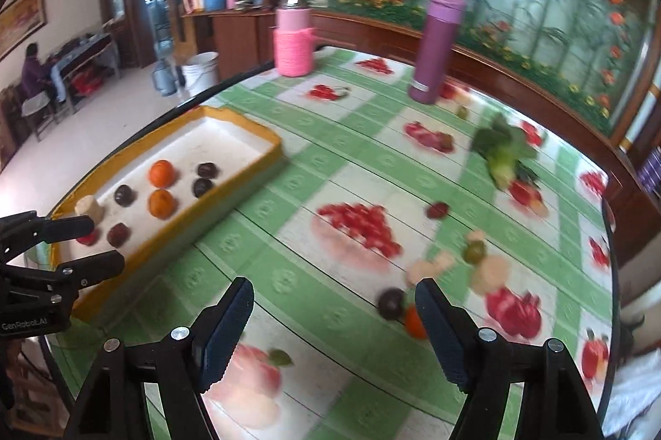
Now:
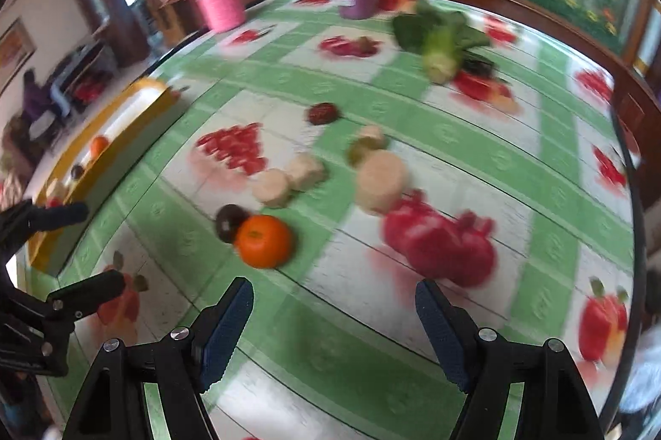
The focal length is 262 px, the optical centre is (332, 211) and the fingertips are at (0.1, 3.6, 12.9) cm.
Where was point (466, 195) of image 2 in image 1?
[525, 281]
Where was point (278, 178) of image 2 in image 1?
[428, 268]
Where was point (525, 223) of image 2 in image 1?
[553, 297]
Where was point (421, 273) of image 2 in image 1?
[508, 333]
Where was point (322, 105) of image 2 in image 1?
[440, 204]
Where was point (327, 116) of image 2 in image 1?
[442, 214]
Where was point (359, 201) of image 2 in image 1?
[474, 287]
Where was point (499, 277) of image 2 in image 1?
[543, 331]
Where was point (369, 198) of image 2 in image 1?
[487, 286]
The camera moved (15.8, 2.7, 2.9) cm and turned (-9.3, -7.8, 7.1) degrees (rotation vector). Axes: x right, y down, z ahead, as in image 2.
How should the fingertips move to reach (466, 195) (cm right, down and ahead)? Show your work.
Match in image 1: (525, 281)
Lens distortion: too large to triangulate
Depth ≈ 17.9 cm
Right of the camera ≈ 10.2 cm
Down from the camera ≈ -1.2 cm
Offset = (right, down, depth) - fingertips = (10.2, -1.2, 17.9) - (0.1, 3.6, 12.9) = (10.1, -4.8, 5.0) cm
If I closed now, would that point be between the fingertips? no
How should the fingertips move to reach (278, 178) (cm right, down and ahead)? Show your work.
Match in image 1: (428, 268)
Lens distortion: small
Without the rotation = (428, 268) rotated by (9.3, 7.8, -7.1) degrees = (473, 212)
Shift in x = 473 - 278 = 195 px
Pixels from centre = 473 - 332 = 141 px
Depth = (focal length × move right - pixels from centre × move ahead) / shift = (262 × 15.8 - 141 × 2.9) / 195 = (4139.6 - 408.9) / 195 = 3730.7 / 195 = 19.1 cm
Right of the camera = (x - centre x) × depth / focal length = (278 - 332) × 19.1 / 262 = -3.9 cm
Down from the camera = (y - centre y) × depth / focal length = (178 - 211) × 19.1 / 262 = -2.4 cm
Offset = (right, down, depth) - fingertips = (-3.9, -2.4, 19.1) - (0.1, 3.6, 12.9) = (-4.0, -6.0, 6.2) cm
If I closed now, would that point be between the fingertips? no
